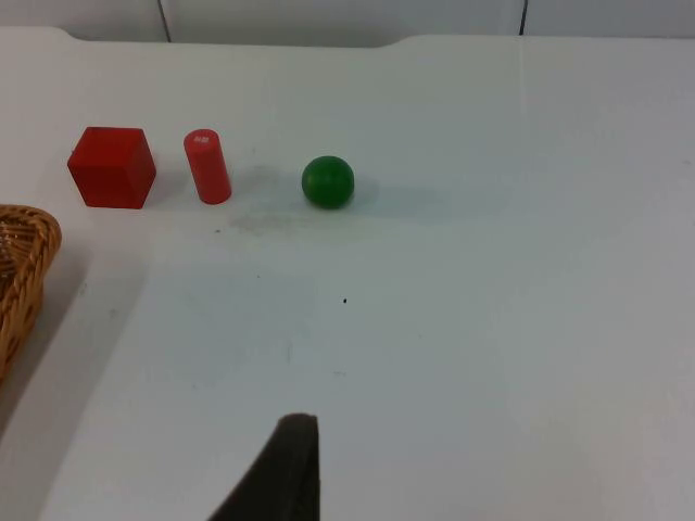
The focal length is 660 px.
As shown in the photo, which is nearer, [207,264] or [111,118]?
[207,264]

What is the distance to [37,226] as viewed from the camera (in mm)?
469

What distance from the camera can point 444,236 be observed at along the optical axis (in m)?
0.540

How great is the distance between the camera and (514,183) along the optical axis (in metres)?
0.577

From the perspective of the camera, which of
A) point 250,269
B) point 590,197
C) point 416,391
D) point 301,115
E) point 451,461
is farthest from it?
point 301,115

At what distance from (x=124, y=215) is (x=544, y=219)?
0.355 m

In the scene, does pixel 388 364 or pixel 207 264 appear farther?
pixel 207 264

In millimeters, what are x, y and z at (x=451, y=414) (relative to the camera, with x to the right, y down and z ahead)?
(69, 89, 435)

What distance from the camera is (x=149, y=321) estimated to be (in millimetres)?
495

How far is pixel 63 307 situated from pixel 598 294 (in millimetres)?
403

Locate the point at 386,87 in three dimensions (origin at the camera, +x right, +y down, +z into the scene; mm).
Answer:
(41, -197, 679)

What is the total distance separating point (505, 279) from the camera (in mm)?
507

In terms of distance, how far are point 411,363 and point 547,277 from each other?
13.2cm

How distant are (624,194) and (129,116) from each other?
470 mm

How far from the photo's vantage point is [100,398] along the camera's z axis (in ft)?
1.489

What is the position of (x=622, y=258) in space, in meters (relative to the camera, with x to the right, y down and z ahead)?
(0.214, -0.016, 0.516)

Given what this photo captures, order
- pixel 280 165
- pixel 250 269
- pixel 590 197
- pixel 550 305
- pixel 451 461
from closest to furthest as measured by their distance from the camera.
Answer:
pixel 451 461 → pixel 550 305 → pixel 250 269 → pixel 590 197 → pixel 280 165

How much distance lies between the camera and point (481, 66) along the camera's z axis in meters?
0.697

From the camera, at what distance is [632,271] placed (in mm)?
507

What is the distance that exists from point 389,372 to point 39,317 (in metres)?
0.266

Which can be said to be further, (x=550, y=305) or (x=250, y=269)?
(x=250, y=269)

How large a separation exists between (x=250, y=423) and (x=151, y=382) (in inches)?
3.12

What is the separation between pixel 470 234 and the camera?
21.24 inches
